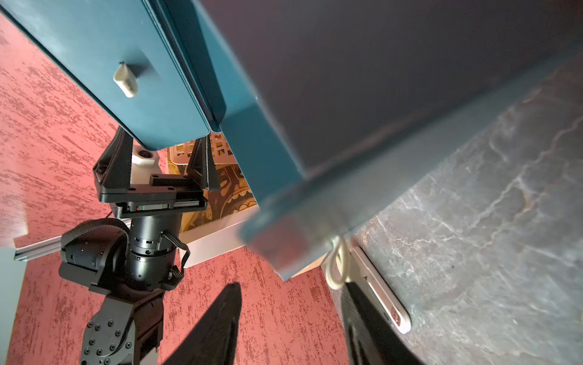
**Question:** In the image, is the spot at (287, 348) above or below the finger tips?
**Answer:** below

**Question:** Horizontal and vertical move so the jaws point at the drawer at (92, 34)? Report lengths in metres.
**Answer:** left by 0.131 / up by 0.107

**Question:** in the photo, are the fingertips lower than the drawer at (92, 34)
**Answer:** yes

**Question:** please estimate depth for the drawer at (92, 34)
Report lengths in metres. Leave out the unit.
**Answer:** 0.134

